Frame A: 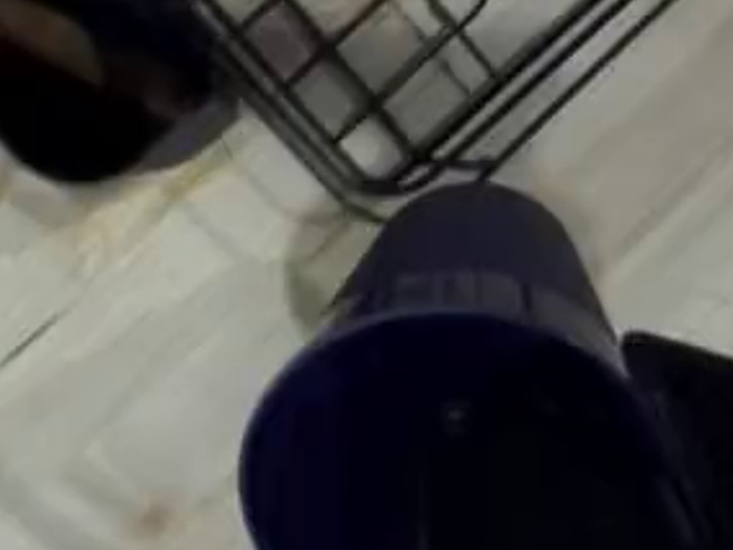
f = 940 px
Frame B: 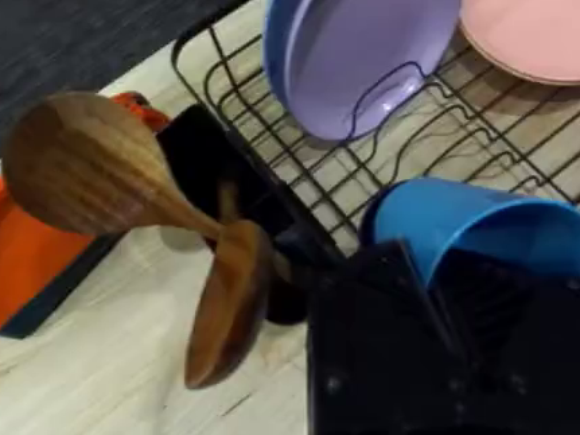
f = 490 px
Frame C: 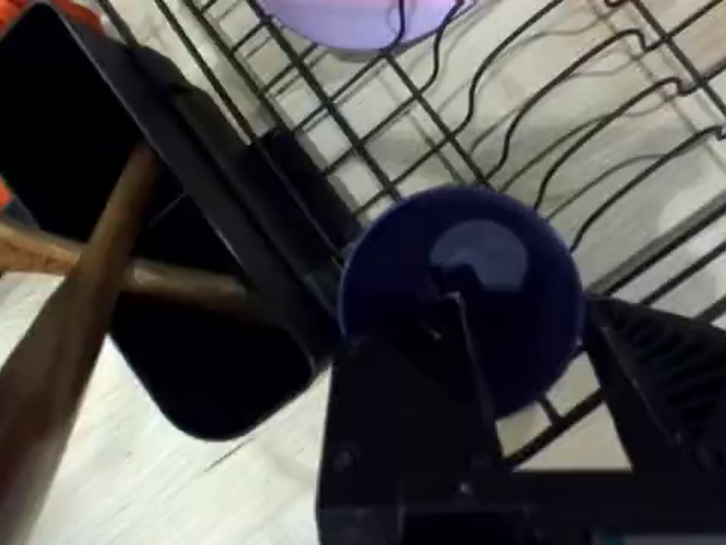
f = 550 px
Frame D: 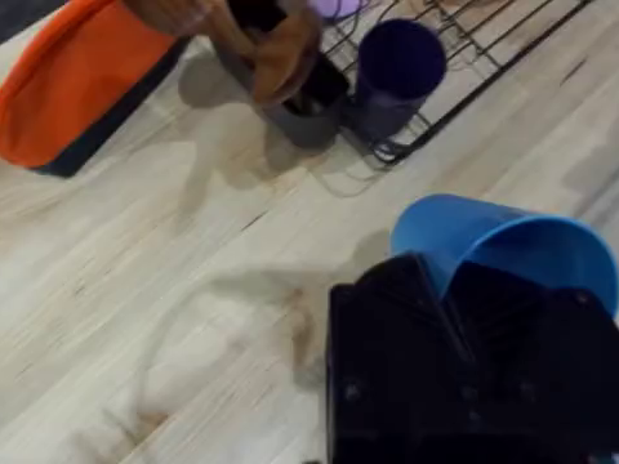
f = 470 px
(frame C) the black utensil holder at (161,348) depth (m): 0.197
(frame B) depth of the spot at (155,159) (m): 0.263
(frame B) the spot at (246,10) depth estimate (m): 0.504
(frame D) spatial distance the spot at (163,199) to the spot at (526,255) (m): 0.365
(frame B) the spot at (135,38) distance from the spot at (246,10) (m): 1.242
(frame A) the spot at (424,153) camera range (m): 0.382
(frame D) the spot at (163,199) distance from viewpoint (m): 0.475
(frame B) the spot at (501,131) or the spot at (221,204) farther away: spot at (501,131)
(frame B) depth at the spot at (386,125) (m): 0.448
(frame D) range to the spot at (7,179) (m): 0.469
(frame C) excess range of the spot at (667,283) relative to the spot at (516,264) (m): 0.050
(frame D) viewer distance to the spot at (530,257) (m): 0.206
